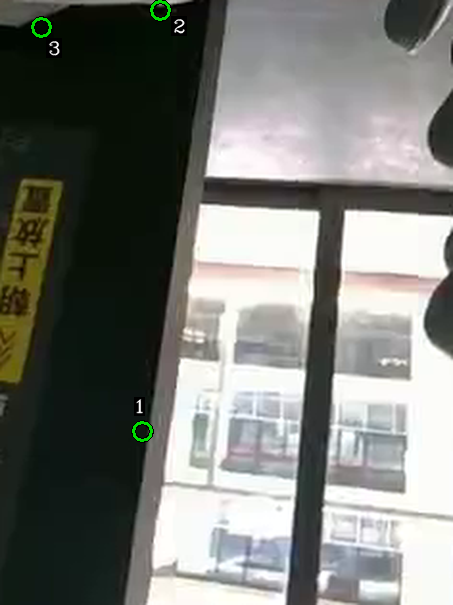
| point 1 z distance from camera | 0.368 m. |
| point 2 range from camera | 0.407 m. |
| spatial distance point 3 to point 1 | 0.210 m. |
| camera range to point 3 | 0.413 m. |
